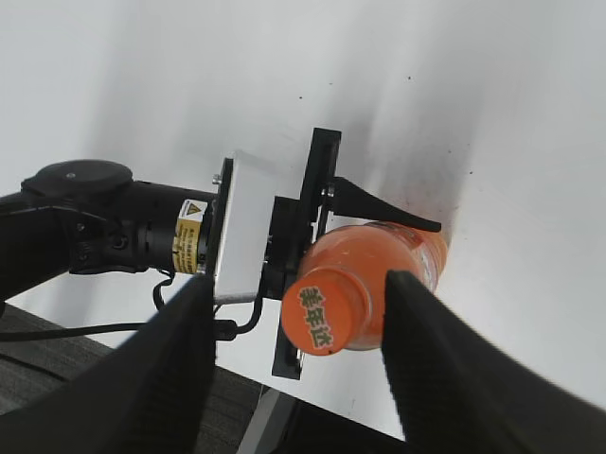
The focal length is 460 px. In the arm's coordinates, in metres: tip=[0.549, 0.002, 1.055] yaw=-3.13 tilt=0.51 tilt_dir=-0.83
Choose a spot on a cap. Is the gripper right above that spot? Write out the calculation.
Cap: at (317, 317)
Where the gripper would land: (347, 271)
Offset right in the image ≈ -0.008 m
Offset up in the image ≈ -0.015 m
Image right, in the arm's axes = (cos(yaw), sin(yaw)) = (cos(-3.13), sin(-3.13)) = (-1.000, -0.012)
Image up, in the arm's axes = (-sin(yaw), cos(yaw)) = (0.012, -1.000)
Move = offset right × image right + offset up × image up = -0.008 × (-1.000, -0.012) + (-0.015) × (0.012, -1.000) = (0.008, 0.015) m
Goal = tip + move = (0.549, 0.002) + (0.008, 0.015) = (0.557, 0.017) m
Length of the move = √(0.008² + 0.015²) = 0.017 m
Lined up (within 0.02 m)? 0.017 < 0.02, so yes
